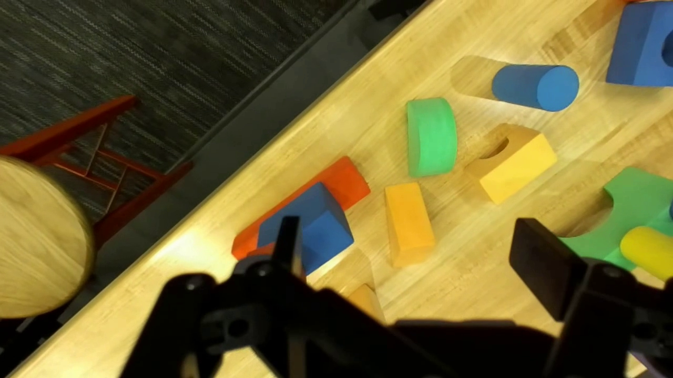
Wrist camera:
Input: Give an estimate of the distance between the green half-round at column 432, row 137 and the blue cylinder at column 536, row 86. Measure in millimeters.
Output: roughly 94 millimeters
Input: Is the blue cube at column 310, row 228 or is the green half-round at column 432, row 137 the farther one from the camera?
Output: The green half-round sits farther back.
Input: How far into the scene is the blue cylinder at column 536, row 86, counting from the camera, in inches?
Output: The depth is 12.6 inches.
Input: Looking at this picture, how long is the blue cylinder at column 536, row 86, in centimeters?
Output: About 8.2 centimeters, I think.
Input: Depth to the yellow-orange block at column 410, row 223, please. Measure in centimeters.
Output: Somewhere near 39.7 centimeters.
